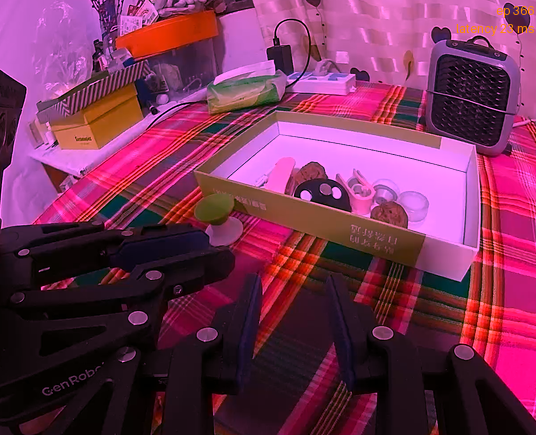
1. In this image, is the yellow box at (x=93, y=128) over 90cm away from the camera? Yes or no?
no
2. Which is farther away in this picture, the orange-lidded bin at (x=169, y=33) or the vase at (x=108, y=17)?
vase
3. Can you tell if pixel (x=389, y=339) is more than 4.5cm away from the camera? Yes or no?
yes
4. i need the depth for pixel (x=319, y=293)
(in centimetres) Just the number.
17.3
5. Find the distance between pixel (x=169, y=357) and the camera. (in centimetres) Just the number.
7.4
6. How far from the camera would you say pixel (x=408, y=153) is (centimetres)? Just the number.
26.0
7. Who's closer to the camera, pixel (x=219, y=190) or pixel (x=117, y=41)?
pixel (x=219, y=190)
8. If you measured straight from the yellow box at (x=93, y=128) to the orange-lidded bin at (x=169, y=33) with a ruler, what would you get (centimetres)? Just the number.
27.2
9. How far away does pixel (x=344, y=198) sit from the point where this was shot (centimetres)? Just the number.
21.5
